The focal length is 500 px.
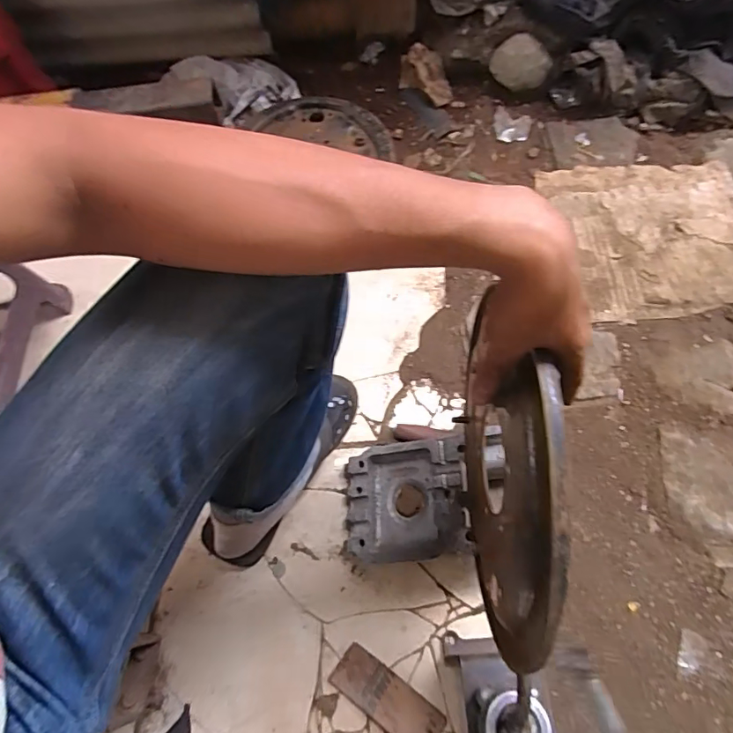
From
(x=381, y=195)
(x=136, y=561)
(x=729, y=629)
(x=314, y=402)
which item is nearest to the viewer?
(x=381, y=195)

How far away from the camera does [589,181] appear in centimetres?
79.9

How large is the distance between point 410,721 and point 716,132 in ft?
3.34

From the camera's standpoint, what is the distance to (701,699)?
0.54 meters

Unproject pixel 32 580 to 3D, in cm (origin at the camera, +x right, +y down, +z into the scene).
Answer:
(-19.9, 12.6, 32.6)

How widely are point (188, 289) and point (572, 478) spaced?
560 millimetres

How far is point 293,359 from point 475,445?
0.28 meters

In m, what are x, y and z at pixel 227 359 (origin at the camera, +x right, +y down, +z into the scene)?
(-0.078, -0.006, 0.290)

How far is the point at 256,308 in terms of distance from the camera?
283 millimetres

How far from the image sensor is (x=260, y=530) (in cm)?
60.2

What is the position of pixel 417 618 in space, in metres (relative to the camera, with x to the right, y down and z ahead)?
(0.062, 0.290, 0.605)

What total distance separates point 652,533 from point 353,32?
1025 millimetres

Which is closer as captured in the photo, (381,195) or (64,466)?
(381,195)

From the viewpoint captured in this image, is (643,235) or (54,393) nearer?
(54,393)

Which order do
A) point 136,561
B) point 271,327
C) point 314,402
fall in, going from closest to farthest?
1. point 271,327
2. point 136,561
3. point 314,402

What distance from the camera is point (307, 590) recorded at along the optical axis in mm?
628

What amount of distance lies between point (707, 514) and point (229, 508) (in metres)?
0.56

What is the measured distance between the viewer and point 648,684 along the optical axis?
55.2 centimetres

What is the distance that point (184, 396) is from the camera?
0.29m

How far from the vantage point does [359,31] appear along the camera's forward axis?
0.95m

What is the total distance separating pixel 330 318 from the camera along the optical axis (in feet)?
1.07

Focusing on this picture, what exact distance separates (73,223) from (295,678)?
554 mm

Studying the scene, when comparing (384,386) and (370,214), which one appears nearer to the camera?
(370,214)
